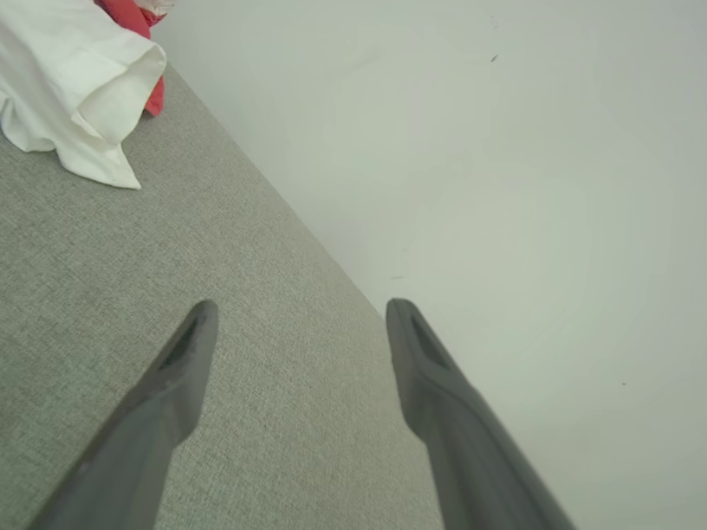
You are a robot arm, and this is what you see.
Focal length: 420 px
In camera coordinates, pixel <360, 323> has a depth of 15.8 in.
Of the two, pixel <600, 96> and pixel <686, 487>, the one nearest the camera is pixel <600, 96>.
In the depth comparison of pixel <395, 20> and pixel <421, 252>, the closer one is pixel <395, 20>.
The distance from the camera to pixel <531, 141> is 21.6 in.
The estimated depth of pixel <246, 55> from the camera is 19.7 in.
